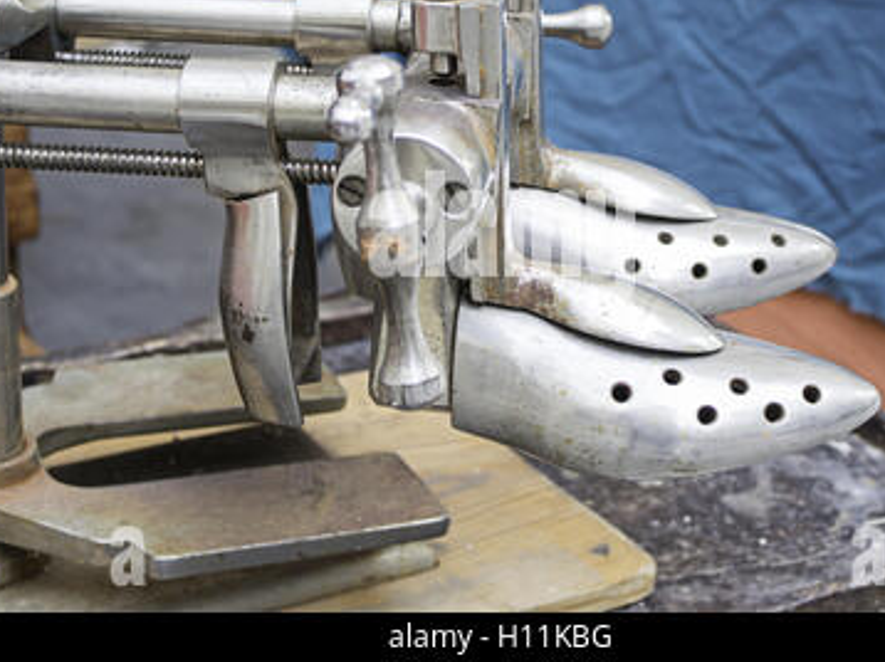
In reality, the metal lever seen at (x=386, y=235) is 0.8 in wide.
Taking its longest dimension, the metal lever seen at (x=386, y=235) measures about 4.5 in.
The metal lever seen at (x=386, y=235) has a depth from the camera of 26.9 in.
